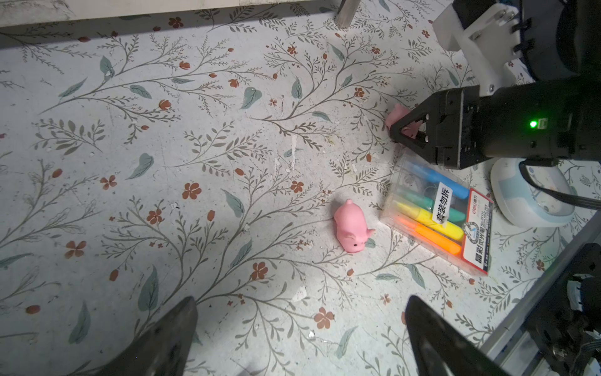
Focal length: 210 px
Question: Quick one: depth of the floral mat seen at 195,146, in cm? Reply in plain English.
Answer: Depth: 21.6 cm.

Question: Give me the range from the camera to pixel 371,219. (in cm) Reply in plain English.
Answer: Maybe 24.2 cm.

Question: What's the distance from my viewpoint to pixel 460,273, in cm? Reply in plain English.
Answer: About 25.0 cm from the camera.

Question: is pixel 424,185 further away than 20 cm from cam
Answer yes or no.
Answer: Yes.

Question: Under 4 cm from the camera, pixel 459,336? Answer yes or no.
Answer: No.

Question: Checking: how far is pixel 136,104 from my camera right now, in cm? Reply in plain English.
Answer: Roughly 21.4 cm.

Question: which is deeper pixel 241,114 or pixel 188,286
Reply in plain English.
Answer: Probably pixel 241,114.

